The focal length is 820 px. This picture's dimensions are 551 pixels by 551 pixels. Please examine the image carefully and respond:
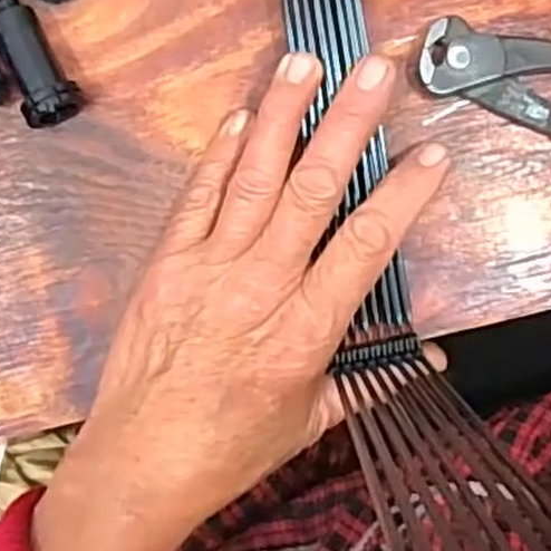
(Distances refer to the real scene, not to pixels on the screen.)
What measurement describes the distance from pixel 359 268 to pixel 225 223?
5.2cm

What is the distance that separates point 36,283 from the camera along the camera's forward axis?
1.088 feet

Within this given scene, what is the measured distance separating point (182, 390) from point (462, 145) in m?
0.146

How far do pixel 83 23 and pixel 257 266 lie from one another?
12.3cm

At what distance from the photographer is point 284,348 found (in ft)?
0.974

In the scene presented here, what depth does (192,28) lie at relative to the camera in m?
0.320

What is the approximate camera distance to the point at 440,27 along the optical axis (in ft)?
1.008

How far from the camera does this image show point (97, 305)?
1.080 ft

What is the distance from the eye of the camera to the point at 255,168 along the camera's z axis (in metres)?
0.297

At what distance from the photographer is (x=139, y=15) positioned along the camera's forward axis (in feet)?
1.051

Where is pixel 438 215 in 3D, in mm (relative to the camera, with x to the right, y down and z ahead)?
(65, -24, 324)

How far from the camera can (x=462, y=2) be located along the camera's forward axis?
32.0 cm

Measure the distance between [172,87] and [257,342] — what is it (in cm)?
10.8

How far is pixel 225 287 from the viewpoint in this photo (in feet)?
0.974

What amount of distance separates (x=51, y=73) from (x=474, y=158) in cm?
17.0

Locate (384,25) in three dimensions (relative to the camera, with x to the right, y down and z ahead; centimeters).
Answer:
(4.3, -10.1, 32.0)

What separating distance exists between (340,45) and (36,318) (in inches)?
6.45

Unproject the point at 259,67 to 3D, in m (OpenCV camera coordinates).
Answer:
(-0.007, -0.084, 0.320)
